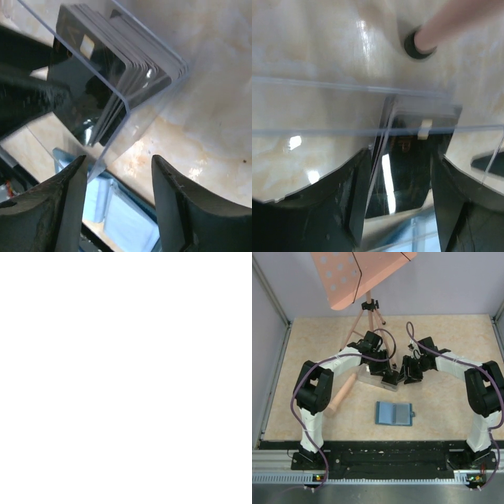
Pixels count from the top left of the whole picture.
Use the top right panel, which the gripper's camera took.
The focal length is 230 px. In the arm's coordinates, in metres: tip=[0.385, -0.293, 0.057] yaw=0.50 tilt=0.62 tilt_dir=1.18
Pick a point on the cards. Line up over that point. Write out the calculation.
Cards: pixel (404, 173)
Where the gripper would land: (397, 153)
Error right in the image ≈ 0.005 m
Error up in the image ≈ -0.019 m
Image right, in the arm's axes = (cos(yaw), sin(yaw)) = (cos(0.50), sin(0.50)) = (0.878, 0.479)
Image up, in the arm's axes = (-sin(yaw), cos(yaw)) = (-0.479, 0.878)
Move = error right · image right + error up · image up = 0.005 · (0.878, 0.479) + (-0.019) · (-0.479, 0.878) = (0.013, -0.014) m
Target = tip + move = (0.385, -0.293) + (0.013, -0.014) = (0.398, -0.307) m
Distance to move = √(0.013² + (-0.014)²) = 0.019 m
Already lined up (within 0.02 m)? 0.019 < 0.02, so yes
